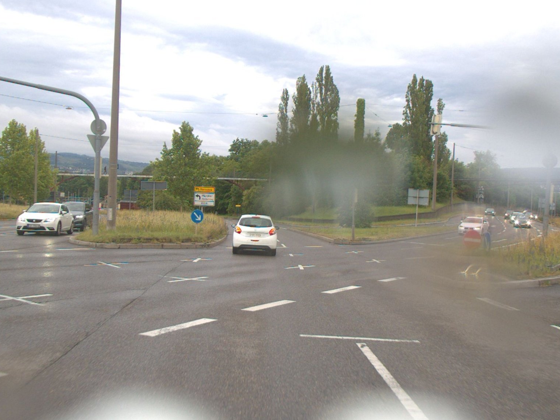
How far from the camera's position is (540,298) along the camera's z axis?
1202 cm

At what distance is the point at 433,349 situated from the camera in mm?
7108

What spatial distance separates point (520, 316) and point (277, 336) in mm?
4684

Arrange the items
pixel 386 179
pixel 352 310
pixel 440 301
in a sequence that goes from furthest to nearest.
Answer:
pixel 386 179 > pixel 440 301 > pixel 352 310

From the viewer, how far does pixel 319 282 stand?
45.9ft

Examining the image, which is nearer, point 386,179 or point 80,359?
point 80,359

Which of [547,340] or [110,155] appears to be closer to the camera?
[547,340]

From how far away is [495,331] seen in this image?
27.7 feet

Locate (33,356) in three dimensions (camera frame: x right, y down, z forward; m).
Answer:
(-2.53, 1.44, 6.02)

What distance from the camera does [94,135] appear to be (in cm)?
2266

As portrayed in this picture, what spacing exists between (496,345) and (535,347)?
46 centimetres

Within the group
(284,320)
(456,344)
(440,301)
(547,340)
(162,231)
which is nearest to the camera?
(456,344)

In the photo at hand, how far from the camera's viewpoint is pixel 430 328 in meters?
8.46

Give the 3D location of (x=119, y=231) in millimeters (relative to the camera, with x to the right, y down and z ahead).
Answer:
(-6957, 878, 25469)

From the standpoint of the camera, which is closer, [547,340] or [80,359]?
[80,359]

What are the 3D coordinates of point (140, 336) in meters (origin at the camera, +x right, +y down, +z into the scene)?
(-1.71, 1.48, 7.20)

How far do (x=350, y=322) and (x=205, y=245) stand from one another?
1653 cm

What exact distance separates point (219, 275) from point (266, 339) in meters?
7.87

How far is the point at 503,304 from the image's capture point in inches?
444

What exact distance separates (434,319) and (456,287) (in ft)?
16.5

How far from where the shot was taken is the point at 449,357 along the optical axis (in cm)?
669

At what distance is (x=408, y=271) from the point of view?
18213 millimetres

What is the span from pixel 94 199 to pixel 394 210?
54.8 metres
